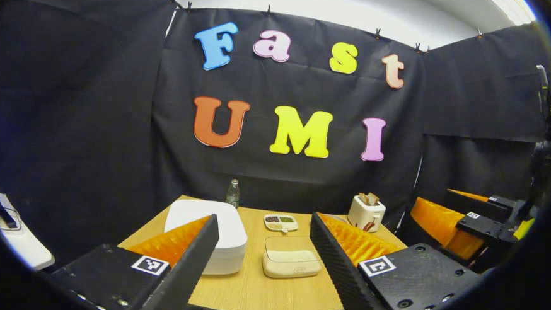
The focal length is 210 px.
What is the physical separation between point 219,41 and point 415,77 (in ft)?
4.118

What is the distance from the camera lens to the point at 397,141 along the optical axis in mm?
1043

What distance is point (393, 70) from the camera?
1.000 meters

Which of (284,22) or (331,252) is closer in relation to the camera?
(331,252)

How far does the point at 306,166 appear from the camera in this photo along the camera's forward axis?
110.3cm

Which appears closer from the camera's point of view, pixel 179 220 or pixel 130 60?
pixel 179 220

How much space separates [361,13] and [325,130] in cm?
101.8

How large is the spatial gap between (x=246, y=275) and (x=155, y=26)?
1.347 m

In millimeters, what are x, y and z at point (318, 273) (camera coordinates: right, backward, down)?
(127, -504, 412)

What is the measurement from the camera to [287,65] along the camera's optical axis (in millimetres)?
1007

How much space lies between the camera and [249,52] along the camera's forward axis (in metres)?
0.983

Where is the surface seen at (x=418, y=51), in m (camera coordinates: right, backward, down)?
(1.006, -0.953, -0.763)

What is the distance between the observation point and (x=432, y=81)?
938 millimetres

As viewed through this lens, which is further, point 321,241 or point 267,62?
point 267,62

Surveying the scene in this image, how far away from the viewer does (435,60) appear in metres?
0.908

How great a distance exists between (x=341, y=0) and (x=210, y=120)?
1.321m

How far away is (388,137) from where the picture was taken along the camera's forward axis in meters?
1.049

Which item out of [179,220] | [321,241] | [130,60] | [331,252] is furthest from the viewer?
[130,60]

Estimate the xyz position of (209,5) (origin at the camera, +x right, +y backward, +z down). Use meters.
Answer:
(-0.433, -0.909, -1.076)

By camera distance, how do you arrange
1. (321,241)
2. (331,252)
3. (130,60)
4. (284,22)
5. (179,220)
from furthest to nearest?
1. (284,22)
2. (130,60)
3. (179,220)
4. (321,241)
5. (331,252)

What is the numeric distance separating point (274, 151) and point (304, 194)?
1.070 feet

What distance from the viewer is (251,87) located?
1.020m

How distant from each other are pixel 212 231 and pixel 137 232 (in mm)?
677
